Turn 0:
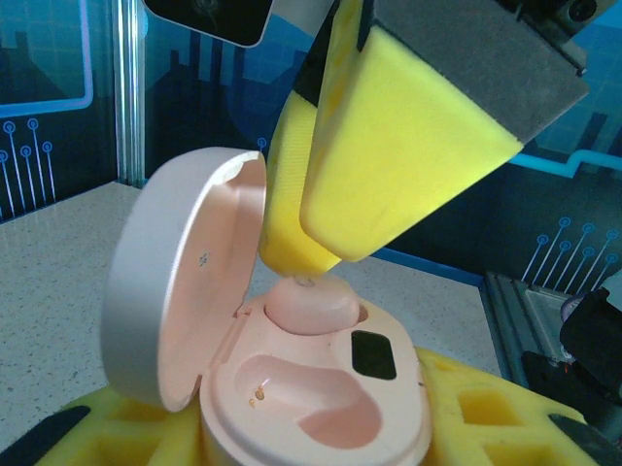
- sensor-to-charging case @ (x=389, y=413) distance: 6 centimetres
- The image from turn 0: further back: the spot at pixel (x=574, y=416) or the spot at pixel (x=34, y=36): The spot at pixel (x=34, y=36)
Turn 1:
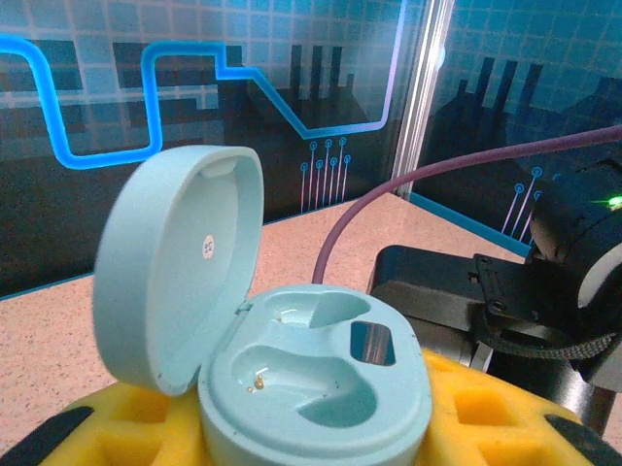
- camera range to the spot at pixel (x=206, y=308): 8 centimetres
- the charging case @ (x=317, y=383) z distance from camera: 7 centimetres
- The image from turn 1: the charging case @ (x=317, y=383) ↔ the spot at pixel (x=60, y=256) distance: 57 centimetres
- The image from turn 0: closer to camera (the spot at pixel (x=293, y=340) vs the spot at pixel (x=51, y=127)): The spot at pixel (x=293, y=340)
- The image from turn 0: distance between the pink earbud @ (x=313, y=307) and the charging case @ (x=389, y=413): 3 centimetres
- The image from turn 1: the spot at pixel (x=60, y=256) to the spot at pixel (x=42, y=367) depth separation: 13 centimetres
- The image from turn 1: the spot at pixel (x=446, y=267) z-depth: 18 centimetres
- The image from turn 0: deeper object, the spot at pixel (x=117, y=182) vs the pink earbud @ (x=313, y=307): The spot at pixel (x=117, y=182)
